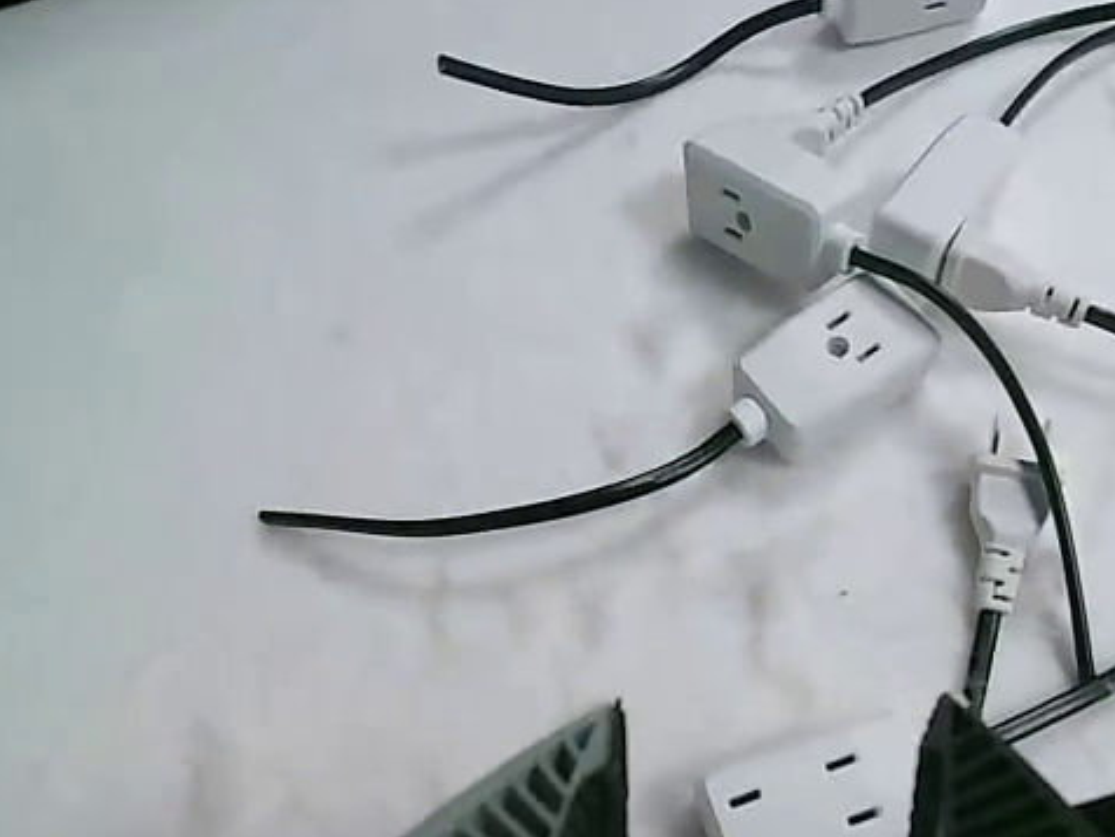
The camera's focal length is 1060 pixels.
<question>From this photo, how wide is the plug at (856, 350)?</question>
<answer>Around 30 mm, I'd say.</answer>
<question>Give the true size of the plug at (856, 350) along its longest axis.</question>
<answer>My estimate is 51 mm.</answer>
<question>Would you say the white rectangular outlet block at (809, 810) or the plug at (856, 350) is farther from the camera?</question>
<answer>The plug is farther.</answer>
